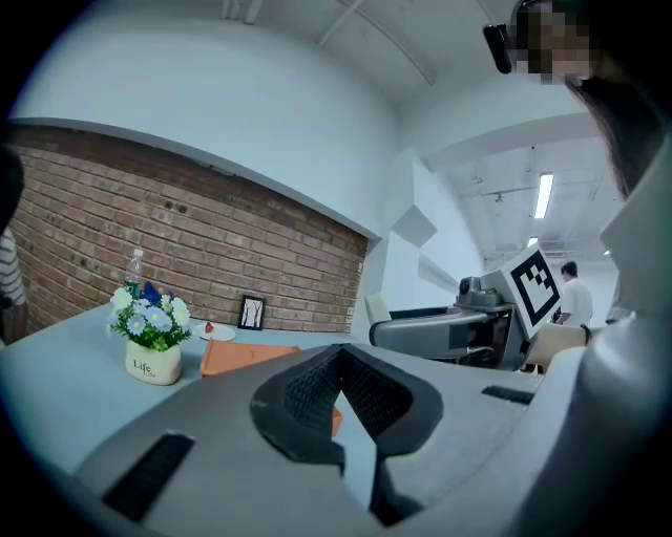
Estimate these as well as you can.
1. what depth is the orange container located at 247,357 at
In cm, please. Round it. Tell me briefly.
Close to 31 cm.
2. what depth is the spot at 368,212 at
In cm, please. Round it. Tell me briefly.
Close to 95 cm.
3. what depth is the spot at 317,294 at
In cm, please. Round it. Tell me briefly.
Close to 90 cm.
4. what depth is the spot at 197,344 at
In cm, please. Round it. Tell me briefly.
Close to 37 cm.
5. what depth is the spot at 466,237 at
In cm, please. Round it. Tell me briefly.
Close to 256 cm.
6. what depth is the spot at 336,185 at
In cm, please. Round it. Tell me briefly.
Close to 81 cm.
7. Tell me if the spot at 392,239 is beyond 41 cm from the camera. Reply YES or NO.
YES
